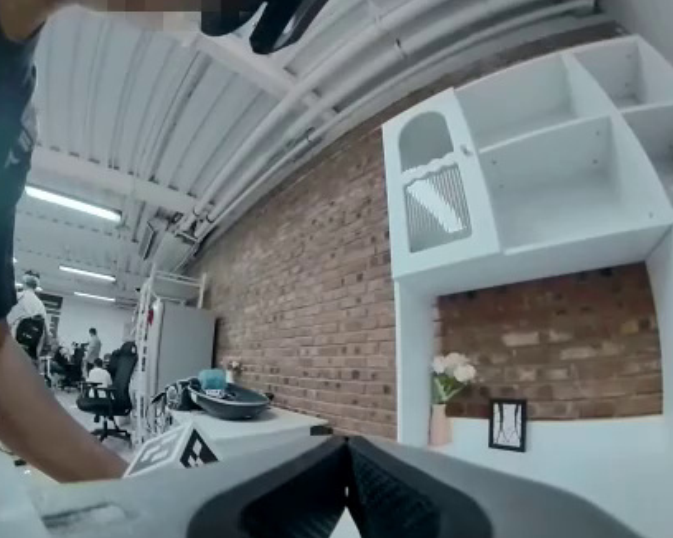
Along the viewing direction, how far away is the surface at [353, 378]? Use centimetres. Depth: 114.2 cm.
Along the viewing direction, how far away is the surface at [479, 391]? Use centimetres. Depth: 73.4 cm.
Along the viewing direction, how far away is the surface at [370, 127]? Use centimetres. Depth: 162.1 cm.
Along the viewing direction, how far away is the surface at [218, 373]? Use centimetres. Depth: 133.9 cm.
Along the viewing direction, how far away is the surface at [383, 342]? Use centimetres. Depth: 108.6 cm.
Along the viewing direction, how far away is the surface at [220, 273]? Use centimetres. Depth: 276.9 cm.
